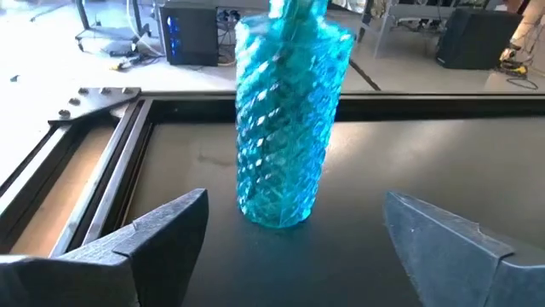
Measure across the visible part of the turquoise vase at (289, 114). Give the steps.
Actual size ≈ 5.0 cm
Opposite edges: (236, 114), (335, 114)
Size in the image = 335 - 236 = 99 px
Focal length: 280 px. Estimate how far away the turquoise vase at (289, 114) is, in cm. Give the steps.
Depth = focal length · actual size / size in the image = 280 · 5.0 / 99 = 14.1 cm
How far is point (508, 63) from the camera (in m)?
3.25
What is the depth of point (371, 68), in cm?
292.4
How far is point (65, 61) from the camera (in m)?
2.50
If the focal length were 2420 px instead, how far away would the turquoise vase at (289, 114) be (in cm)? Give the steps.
Depth = focal length · actual size / size in the image = 2420 · 5.0 / 99 = 122.2 cm
